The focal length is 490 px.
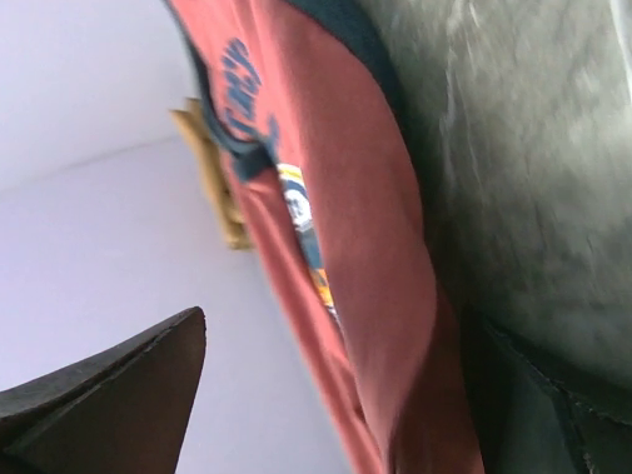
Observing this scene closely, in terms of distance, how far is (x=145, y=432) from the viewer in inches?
4.22

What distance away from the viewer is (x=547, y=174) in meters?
0.093

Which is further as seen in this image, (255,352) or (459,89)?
(255,352)

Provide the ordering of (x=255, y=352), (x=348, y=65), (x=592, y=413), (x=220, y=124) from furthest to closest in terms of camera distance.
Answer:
(x=255, y=352)
(x=220, y=124)
(x=348, y=65)
(x=592, y=413)

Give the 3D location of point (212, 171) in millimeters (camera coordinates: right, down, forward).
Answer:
(-132, -83, 645)

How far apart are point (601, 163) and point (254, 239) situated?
34.6 centimetres

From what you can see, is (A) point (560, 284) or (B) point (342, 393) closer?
(A) point (560, 284)

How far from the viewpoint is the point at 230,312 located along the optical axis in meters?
0.800

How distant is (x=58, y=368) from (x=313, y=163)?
77.4 centimetres

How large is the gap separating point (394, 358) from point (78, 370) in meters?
0.065

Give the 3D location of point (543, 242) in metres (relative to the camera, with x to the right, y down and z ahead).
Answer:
(0.048, 0.001, 0.101)

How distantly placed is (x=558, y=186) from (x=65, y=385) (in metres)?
0.098

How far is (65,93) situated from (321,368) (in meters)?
0.487

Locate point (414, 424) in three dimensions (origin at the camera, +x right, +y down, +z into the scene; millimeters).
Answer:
(23, 43, 110)

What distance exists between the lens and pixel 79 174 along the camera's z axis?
0.821 metres

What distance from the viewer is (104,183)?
0.823 metres

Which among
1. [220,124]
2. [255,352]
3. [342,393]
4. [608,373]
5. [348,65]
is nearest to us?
[608,373]

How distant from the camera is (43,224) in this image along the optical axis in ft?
2.613

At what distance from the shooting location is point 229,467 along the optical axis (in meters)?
0.747

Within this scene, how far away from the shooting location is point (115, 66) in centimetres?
62.0

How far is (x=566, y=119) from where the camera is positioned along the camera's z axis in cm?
8.4

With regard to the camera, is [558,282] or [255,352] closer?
[558,282]

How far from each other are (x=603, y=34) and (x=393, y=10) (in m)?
0.065
